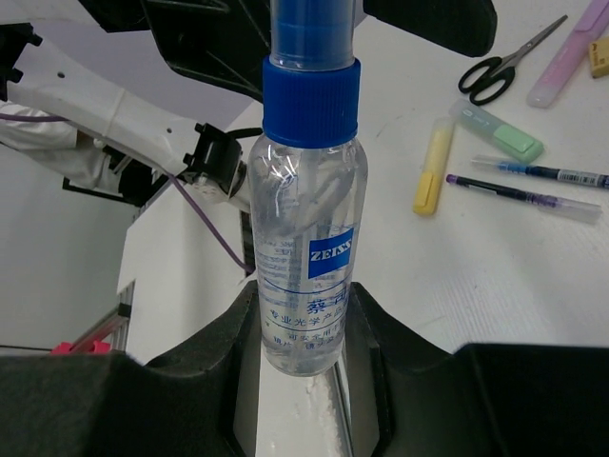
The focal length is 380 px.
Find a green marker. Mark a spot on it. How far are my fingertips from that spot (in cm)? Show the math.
Where the fingertips would meet: at (304, 290), depth ≈ 14.9 cm
Green marker: at (519, 145), depth ≈ 34.7 cm
Forward = object depth - fingertip depth = 34.7 - 14.9 = 19.8 cm
Right of the fingertips ≈ 19.8 cm
Down from the fingertips ≈ -10.4 cm
Total distance = sqrt(forward^2 + right^2 + down^2) = sqrt(19.8^2 + 19.8^2 + (-10.4)^2) = 29.9 cm
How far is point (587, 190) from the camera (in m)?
0.307
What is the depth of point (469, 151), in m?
0.398
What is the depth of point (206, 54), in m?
0.148
